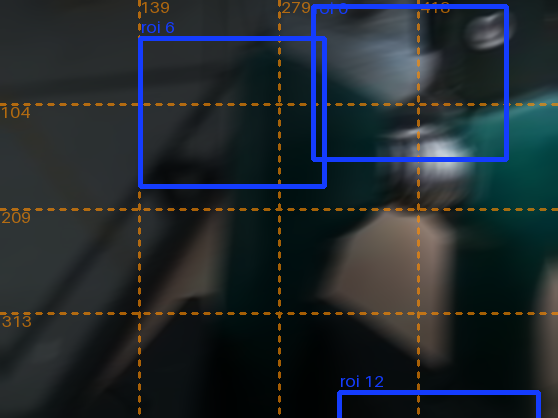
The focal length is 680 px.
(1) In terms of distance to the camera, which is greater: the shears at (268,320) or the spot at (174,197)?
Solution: spot at (174,197)
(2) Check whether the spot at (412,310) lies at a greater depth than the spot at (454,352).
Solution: Yes.
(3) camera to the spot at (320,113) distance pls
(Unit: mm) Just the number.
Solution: 88
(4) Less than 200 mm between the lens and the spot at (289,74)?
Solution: Yes.
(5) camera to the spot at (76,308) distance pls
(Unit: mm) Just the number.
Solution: 2029
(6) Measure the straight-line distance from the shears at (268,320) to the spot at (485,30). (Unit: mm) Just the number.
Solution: 49
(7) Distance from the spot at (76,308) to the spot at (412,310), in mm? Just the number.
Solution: 1750
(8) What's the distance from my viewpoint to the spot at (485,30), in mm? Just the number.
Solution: 96
